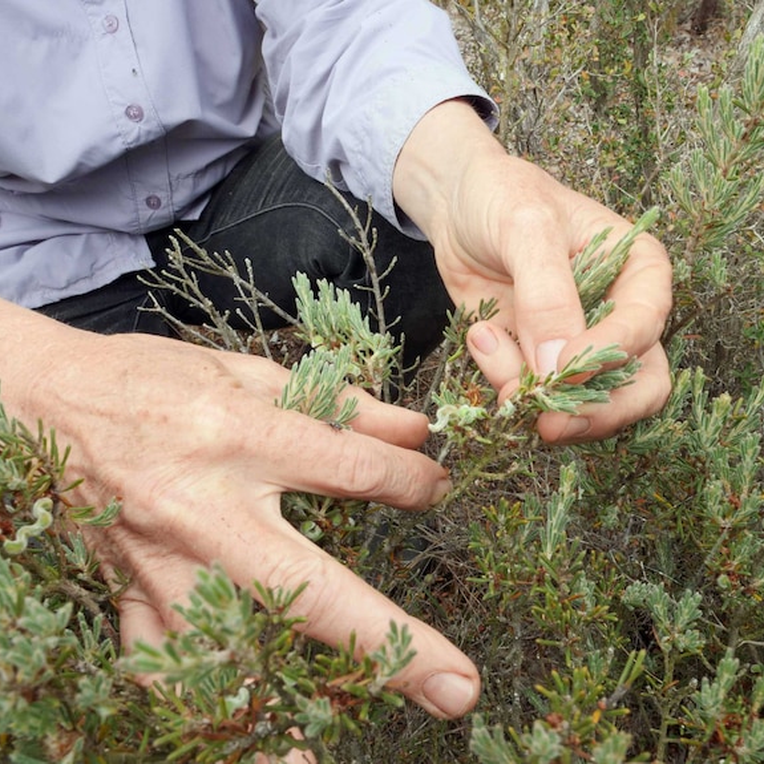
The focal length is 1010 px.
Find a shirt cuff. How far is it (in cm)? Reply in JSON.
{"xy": [400, 128], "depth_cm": 60.9}
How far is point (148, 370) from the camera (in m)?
0.44
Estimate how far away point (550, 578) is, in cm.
44.0
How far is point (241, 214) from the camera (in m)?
0.73
